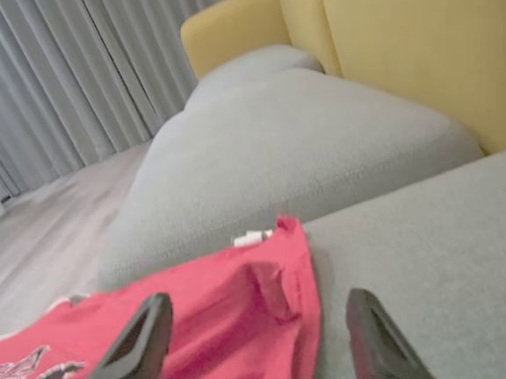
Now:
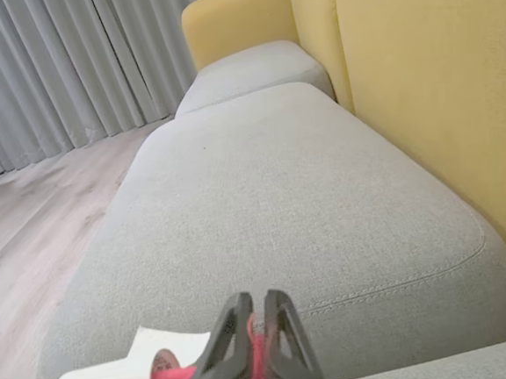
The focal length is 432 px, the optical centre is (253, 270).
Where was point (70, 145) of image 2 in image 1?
[81, 163]
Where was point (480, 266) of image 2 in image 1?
[448, 144]
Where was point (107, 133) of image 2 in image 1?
[116, 149]
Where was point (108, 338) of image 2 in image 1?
[157, 231]
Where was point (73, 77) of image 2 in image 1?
[80, 98]
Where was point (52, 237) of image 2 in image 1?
[75, 236]
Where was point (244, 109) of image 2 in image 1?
[247, 89]
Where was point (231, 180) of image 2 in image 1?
[242, 128]
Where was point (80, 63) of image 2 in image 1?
[86, 85]
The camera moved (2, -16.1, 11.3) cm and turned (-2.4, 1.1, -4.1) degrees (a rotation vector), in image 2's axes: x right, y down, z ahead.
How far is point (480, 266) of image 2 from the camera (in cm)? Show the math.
Same point in image 1: (448, 144)
Lens distortion: small
Without the rotation = (448, 144) rotated by (2.4, -1.1, 4.1) degrees = (450, 139)
Parallax in y = 139 - 266 = -127 px
Pixels from centre = 139 - 270 = -131 px
Depth = (focal length * move down - pixels from centre * move ahead) / parallax = (432 * (-16.1) - (-131) * 11.3) / (-127) = (-6955.2 - (-1480.3)) / (-127) = -5474.9 / (-127) = 43.1 cm
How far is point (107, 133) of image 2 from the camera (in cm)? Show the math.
Same point in image 1: (116, 149)
Lens distortion: small
Without the rotation = (116, 149) rotated by (2.4, -1.1, 4.1) degrees = (115, 118)
Parallax in y = 118 - 133 = -15 px
Pixels from centre = 118 - 270 = -152 px
Depth = (focal length * move down - pixels from centre * move ahead) / parallax = (432 * (-16.1) - (-152) * 11.3) / (-15) = (-6955.2 - (-1717.6)) / (-15) = -5237.6 / (-15) = 349.2 cm
